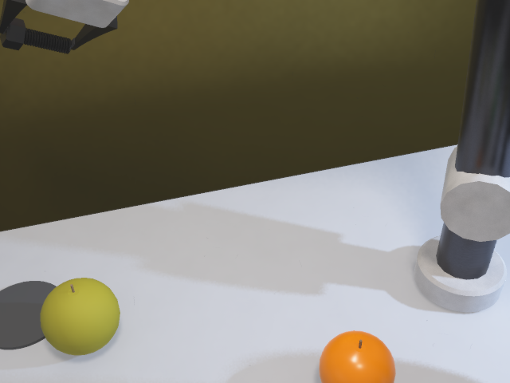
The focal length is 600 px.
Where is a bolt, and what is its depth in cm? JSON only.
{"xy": [33, 37], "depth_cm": 70.8}
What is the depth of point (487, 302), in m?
0.68
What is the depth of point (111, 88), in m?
0.98
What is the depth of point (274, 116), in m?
1.09
